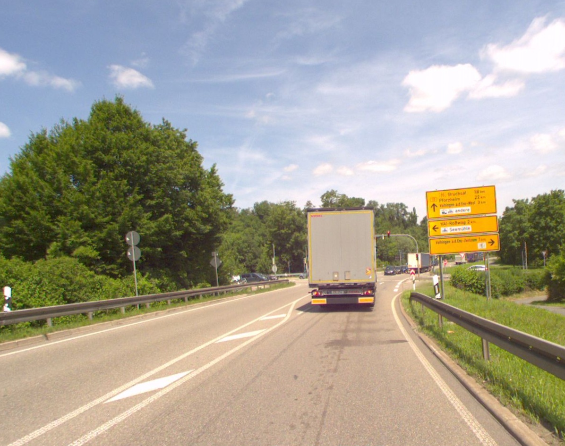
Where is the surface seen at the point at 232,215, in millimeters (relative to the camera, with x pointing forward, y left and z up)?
(33858, 3440, 379)

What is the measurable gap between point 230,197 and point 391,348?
80.4ft

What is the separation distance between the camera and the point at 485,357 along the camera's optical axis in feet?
21.3

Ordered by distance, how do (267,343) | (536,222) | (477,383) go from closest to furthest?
(477,383)
(267,343)
(536,222)

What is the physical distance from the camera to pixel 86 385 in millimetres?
6547

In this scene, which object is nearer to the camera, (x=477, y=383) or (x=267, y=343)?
(x=477, y=383)

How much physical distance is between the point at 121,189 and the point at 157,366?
16.2 meters

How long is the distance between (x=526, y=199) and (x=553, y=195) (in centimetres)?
542

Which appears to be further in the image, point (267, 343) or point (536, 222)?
point (536, 222)

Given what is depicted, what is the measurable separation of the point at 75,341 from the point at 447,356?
8.60 meters

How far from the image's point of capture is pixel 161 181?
26.6m

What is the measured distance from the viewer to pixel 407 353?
817 cm

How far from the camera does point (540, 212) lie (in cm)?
7483

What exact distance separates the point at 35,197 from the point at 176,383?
19.1 metres

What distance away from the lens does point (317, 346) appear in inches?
362

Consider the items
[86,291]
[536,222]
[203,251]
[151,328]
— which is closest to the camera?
[151,328]

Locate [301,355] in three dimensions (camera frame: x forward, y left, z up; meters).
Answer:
(8.33, -0.38, -2.44)

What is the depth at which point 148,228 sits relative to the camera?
927 inches

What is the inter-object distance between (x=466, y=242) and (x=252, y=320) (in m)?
10.5

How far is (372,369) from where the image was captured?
686 centimetres

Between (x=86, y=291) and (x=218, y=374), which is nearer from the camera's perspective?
(x=218, y=374)

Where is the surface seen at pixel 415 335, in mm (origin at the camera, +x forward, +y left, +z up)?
(10404, -3178, -2637)

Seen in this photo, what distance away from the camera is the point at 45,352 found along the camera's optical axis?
9728 millimetres
